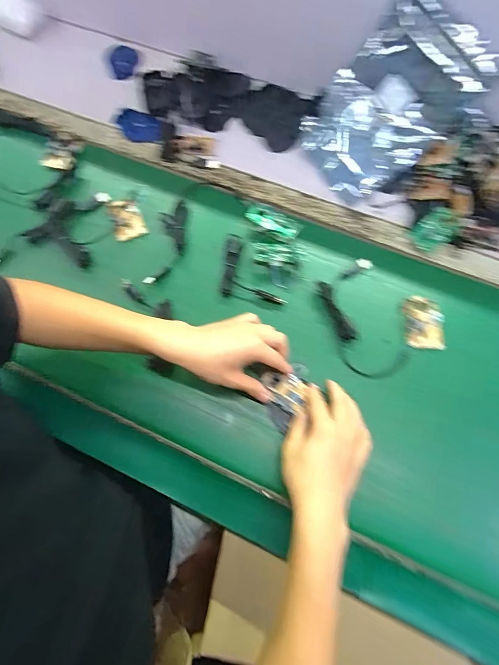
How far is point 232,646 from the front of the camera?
1.388 feet

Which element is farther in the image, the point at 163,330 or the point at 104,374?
the point at 104,374

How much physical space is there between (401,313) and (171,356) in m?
0.34

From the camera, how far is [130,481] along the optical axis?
433 mm

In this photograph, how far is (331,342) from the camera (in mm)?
479

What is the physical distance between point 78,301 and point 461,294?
21.08 inches

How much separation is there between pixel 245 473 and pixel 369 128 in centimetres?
59.3

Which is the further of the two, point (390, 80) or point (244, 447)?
point (390, 80)

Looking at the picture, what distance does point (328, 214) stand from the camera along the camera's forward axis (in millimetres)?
565

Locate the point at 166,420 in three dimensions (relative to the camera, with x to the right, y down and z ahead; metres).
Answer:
(-0.111, 0.117, 0.449)

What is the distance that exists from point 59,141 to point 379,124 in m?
0.59

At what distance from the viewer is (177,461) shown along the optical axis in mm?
427

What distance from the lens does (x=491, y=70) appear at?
1.619ft

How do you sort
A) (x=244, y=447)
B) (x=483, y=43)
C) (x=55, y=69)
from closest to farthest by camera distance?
(x=244, y=447) < (x=483, y=43) < (x=55, y=69)

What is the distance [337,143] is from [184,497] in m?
0.60

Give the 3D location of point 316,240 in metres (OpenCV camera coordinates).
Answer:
(0.109, -0.149, 0.545)

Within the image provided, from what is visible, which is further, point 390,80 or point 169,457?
point 390,80

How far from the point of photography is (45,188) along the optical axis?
604mm

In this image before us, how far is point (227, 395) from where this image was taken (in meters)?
0.46

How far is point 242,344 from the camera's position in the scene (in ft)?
1.27

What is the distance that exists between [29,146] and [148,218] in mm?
310

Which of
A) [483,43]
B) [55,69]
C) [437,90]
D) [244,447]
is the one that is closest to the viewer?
[244,447]

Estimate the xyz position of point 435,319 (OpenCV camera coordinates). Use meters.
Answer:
(0.268, -0.018, 0.485)
